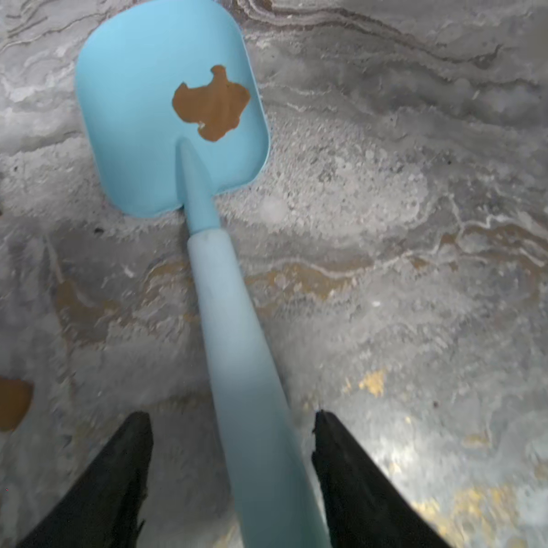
The side-to-side move that centers the gripper on the light blue hand trowel is 1.4 inches to the left.
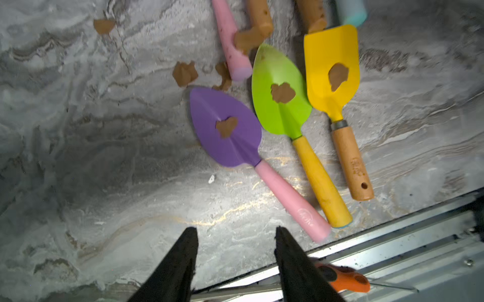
The side-to-side move that centers the gripper on the green trowel at (281, 103) is 2.2 inches to the right.
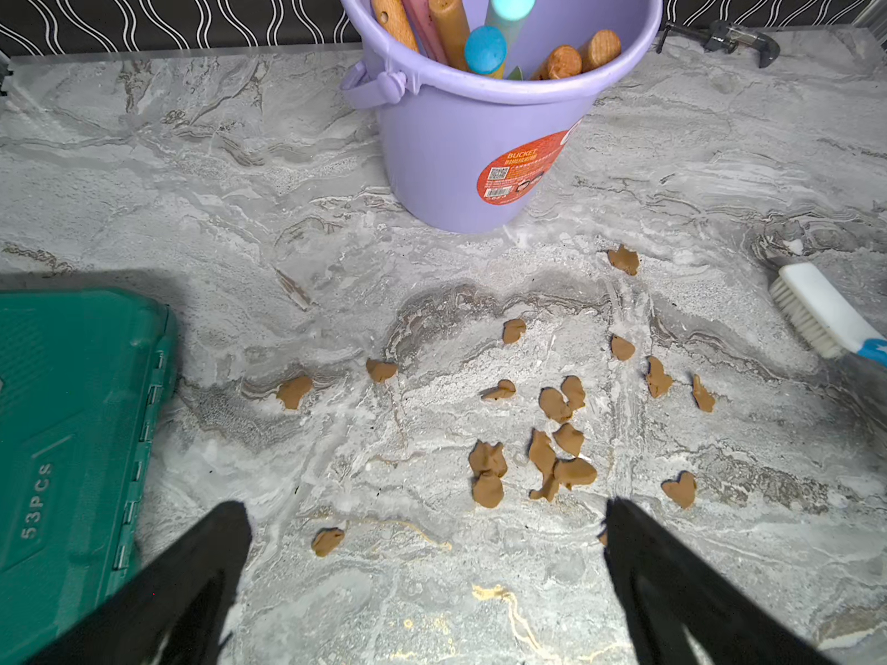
The side-to-side move that centers the gripper on the white-and-blue brush is 13.9 inches to the right.
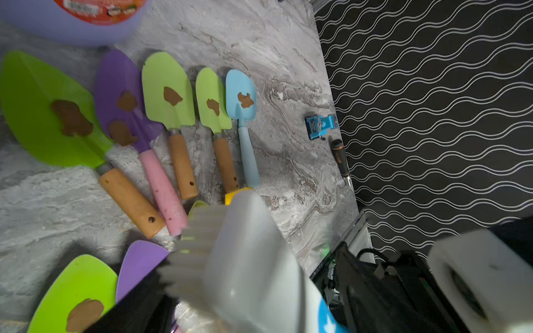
The side-to-side move that centers the gripper on the light-blue hand trowel at (241, 96) is 1.6 inches to the left.
